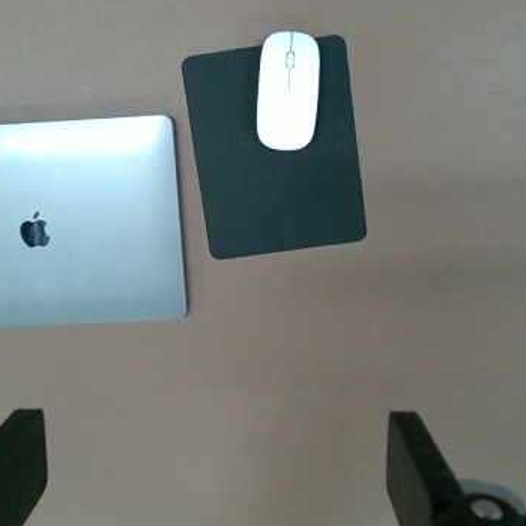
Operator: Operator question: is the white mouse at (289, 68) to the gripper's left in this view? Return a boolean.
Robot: False
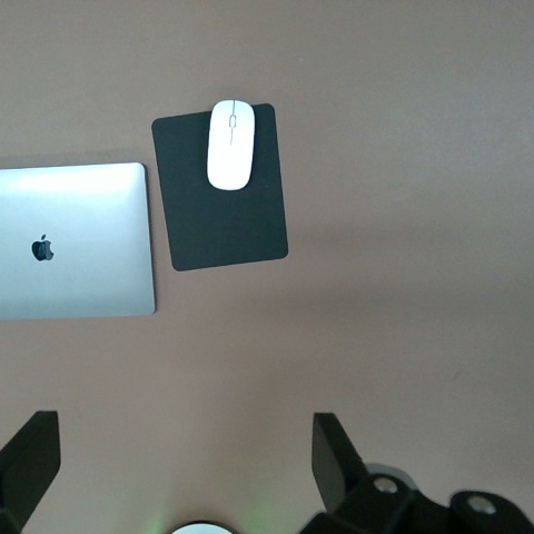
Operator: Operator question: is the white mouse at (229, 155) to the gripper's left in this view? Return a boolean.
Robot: False
